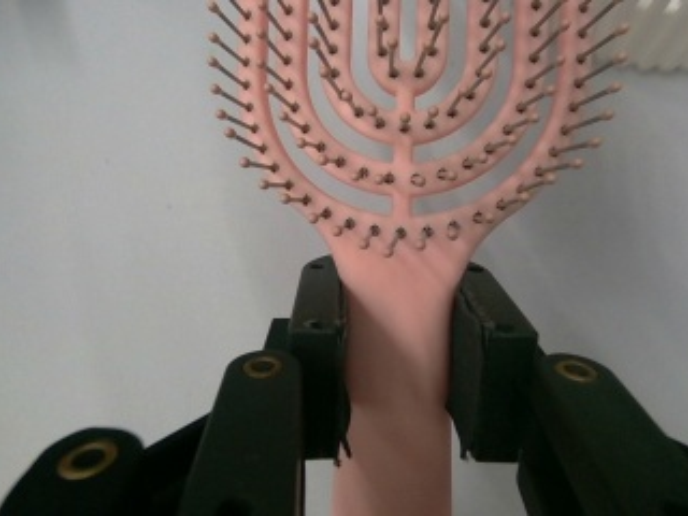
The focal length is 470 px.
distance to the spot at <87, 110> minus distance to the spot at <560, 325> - 5.9 centimetres
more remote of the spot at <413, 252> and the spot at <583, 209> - the spot at <583, 209>
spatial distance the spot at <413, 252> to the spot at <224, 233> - 12.0 centimetres
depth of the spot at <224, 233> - 18.0 centimetres
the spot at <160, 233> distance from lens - 18.4 centimetres
